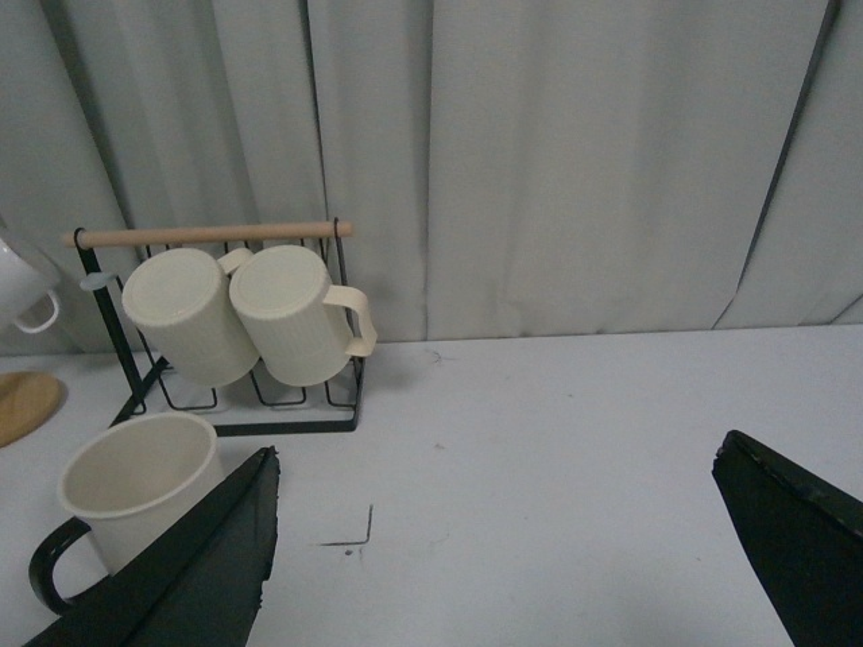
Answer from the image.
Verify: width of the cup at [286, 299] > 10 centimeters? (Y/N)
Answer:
N
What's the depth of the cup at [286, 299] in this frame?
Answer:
392 millimeters
